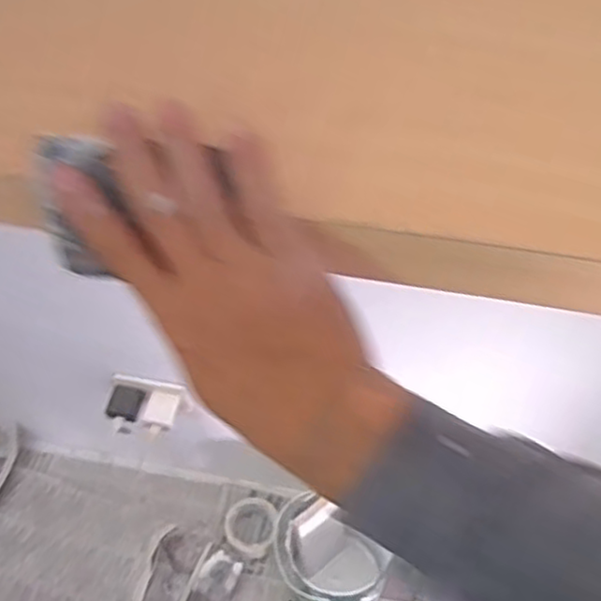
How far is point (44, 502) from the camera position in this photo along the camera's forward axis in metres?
1.344

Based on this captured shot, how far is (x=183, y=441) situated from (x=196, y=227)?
1.115 metres

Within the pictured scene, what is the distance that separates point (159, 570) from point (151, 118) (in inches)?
44.27

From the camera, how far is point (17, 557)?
1.249 metres

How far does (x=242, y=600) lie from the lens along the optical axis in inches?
49.05

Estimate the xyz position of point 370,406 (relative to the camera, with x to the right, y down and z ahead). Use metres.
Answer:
(0.031, 0.047, 0.304)

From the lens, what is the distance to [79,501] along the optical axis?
53.96 inches

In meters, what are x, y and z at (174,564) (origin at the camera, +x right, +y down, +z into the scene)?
(-0.233, 0.488, 1.276)

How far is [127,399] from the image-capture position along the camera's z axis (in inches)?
45.65

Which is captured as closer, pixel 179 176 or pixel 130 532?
pixel 179 176

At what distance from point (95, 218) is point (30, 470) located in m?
1.242

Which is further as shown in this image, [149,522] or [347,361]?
[149,522]

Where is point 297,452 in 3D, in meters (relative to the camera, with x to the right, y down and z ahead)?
(-0.001, 0.066, 0.301)

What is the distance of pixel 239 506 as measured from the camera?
4.406ft

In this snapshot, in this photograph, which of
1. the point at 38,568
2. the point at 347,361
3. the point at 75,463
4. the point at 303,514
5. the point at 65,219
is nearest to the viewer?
the point at 347,361

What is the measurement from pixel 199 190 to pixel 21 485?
1.235 meters

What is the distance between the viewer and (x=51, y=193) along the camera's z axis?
0.340m

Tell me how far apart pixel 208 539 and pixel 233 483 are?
0.419ft

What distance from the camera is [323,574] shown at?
4.199ft

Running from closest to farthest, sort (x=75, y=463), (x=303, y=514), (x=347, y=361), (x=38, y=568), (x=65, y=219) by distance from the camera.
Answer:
(x=347, y=361) < (x=65, y=219) < (x=303, y=514) < (x=38, y=568) < (x=75, y=463)

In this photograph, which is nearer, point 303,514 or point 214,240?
point 214,240

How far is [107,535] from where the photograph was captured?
1290 mm

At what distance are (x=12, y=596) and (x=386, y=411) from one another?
116.1cm
